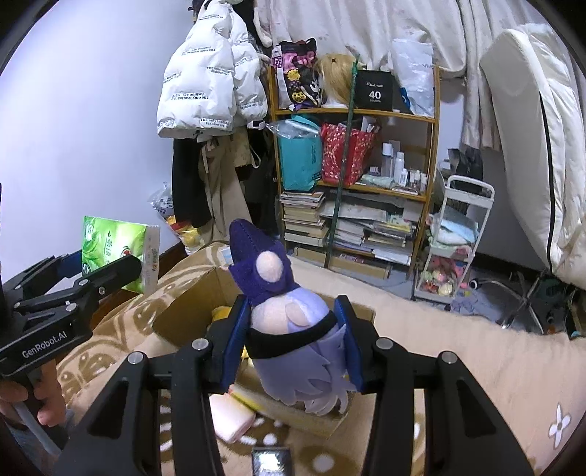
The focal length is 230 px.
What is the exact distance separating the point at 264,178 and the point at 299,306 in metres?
1.097

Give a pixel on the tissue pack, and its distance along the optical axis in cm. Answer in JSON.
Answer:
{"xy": [117, 253], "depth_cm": 12.8}

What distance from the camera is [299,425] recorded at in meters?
0.195

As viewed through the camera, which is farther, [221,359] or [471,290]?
[471,290]

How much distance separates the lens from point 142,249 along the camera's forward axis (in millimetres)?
133

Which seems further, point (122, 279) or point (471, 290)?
point (471, 290)

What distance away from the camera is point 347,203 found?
1.009 meters

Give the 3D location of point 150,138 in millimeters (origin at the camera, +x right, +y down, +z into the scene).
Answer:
(-739, -547, 915)

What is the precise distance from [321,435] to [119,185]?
4.014 feet

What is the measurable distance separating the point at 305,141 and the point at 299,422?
876 mm

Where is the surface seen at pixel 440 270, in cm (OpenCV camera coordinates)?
(67.2, 12.3, 86.4)

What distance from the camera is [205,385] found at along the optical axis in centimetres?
6.3

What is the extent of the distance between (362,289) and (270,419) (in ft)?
0.996

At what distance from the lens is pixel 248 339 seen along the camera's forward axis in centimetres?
10.2

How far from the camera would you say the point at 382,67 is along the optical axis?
0.667 meters

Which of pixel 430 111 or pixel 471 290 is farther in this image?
pixel 471 290

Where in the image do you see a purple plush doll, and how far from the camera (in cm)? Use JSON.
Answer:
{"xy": [289, 330], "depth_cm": 9.9}

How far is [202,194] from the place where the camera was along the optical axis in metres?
1.005

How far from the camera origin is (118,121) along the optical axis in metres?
0.732
